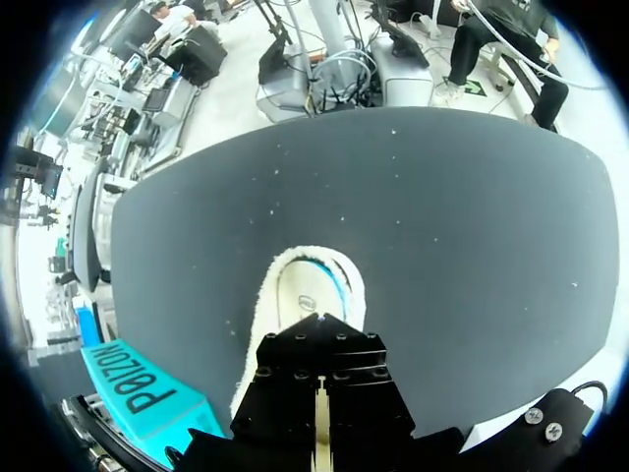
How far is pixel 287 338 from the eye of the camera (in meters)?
0.082

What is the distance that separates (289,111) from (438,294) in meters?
0.965

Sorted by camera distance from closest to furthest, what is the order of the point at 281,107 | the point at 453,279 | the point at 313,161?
the point at 453,279 < the point at 313,161 < the point at 281,107

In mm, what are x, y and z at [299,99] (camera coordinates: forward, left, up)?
(756, 91, 623)

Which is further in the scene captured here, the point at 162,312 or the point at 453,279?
the point at 162,312

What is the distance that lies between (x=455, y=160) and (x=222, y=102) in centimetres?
167.9

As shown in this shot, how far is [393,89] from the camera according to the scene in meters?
0.663

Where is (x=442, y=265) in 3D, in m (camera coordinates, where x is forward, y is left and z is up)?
(0.158, -0.107, -0.021)

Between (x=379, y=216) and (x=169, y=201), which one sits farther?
(x=169, y=201)

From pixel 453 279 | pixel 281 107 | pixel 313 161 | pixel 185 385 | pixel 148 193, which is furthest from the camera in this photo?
pixel 281 107

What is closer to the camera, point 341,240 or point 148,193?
point 341,240

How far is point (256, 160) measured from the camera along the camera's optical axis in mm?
214

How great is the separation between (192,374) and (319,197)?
0.323m

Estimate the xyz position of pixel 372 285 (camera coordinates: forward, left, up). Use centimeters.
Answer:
(17.3, -4.6, -3.8)

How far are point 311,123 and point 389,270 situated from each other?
170 millimetres

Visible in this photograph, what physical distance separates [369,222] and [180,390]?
1.252 ft

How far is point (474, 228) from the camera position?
151mm

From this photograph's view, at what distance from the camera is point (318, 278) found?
4.94 inches

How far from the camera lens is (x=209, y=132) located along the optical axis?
3.919 feet

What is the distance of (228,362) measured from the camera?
0.692 feet

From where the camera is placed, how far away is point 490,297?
0.464 ft

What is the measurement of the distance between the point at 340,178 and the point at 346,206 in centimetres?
2.7

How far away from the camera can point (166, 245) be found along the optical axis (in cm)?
25.2
